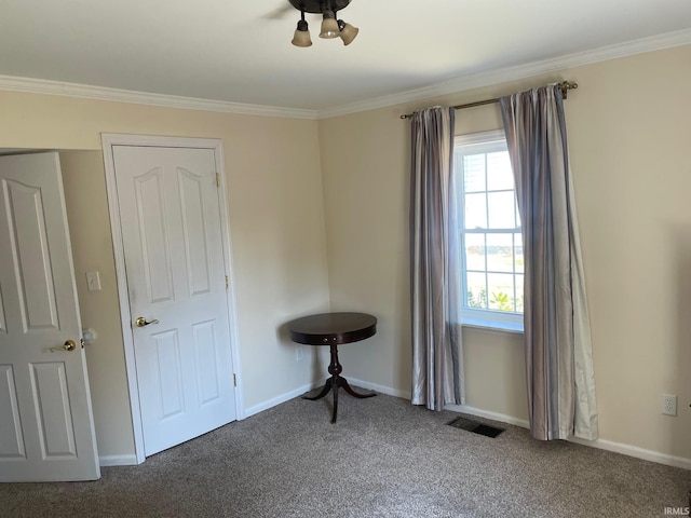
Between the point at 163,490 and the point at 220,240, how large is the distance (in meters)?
1.70

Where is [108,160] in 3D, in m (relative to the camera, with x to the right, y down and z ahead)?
(-1.48, -0.62, 3.10)

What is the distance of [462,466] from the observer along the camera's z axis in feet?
9.73

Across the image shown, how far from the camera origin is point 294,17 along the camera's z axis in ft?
6.77

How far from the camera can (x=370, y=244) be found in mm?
4109

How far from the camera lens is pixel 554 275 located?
300 cm

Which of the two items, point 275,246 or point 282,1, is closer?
point 282,1

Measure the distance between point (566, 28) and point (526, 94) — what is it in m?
0.63

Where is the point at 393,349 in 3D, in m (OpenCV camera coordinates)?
(0.40, 0.74, 4.08)

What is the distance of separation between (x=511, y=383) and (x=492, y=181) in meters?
1.41

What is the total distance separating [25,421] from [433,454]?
2543mm

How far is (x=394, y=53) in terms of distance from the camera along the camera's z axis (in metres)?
2.68

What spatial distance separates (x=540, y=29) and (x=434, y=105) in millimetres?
1221

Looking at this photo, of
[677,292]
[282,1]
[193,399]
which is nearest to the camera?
[282,1]

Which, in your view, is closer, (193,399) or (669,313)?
(669,313)

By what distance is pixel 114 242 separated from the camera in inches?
124

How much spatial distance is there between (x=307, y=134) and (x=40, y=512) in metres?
3.21

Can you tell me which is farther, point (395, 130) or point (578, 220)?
point (395, 130)

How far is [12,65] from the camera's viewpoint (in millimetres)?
2480

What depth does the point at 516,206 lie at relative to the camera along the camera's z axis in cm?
333

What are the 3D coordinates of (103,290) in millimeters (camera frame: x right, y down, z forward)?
(-1555, 204, 3176)

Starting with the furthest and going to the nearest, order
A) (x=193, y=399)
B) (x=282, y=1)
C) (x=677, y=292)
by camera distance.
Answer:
(x=193, y=399) → (x=677, y=292) → (x=282, y=1)

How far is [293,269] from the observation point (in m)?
4.19
